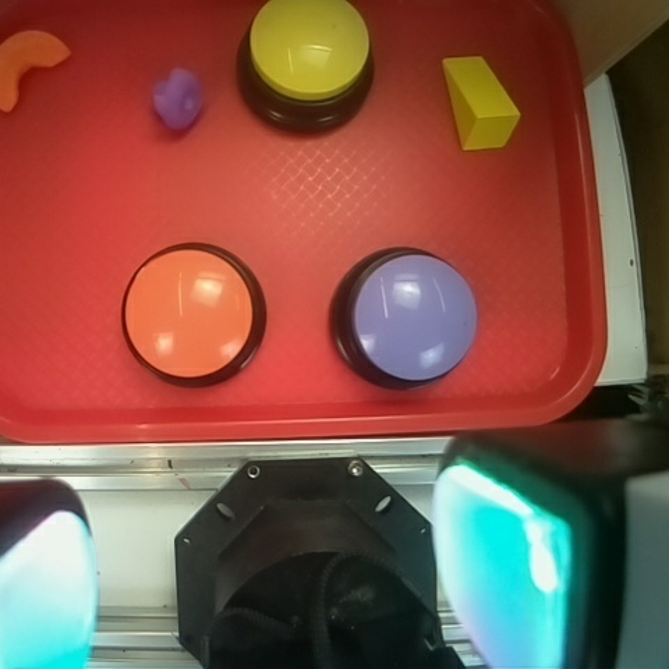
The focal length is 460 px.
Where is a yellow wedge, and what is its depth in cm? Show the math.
Pixel: (482, 102)
Opposite edges: (451, 108), (507, 95)
Size in pixels = √((507 − 451)² + (108 − 95)²) = 57 px
Real size ≈ 3.4 cm
Distance from the camera = focal length × real size / size in pixels = 460 × 3.4 / 57 = 27.4 cm
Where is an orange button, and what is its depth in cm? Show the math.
Pixel: (191, 311)
Opposite edges: (135, 272), (250, 355)
Size in pixels = √((250 − 135)² + (355 − 272)²) = 142 px
Real size ≈ 7.8 cm
Distance from the camera = focal length × real size / size in pixels = 460 × 7.8 / 142 = 25.3 cm
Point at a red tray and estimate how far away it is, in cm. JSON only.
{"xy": [66, 278], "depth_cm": 28.1}
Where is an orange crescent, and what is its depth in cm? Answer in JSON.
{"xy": [24, 66], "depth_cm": 28.1}
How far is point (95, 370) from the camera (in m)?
0.279
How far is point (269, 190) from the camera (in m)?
0.286
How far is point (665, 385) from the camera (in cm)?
28.7
